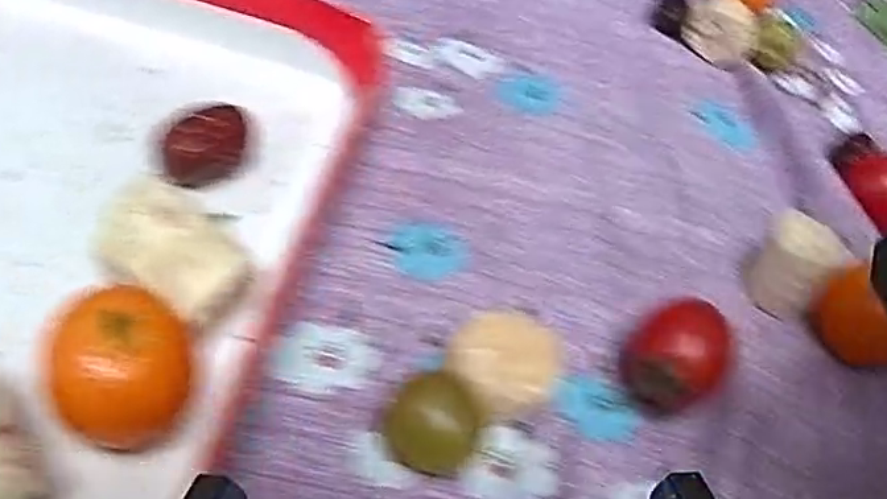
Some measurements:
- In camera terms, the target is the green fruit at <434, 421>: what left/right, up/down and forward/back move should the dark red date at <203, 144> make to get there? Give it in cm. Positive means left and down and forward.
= [-6.5, 7.0, -3.5]
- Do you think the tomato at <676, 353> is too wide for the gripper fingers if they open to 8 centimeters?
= No
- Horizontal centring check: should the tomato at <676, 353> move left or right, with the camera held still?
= left
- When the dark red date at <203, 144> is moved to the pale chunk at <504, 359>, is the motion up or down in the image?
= down
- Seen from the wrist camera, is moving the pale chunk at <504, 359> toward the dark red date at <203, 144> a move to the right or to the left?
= left
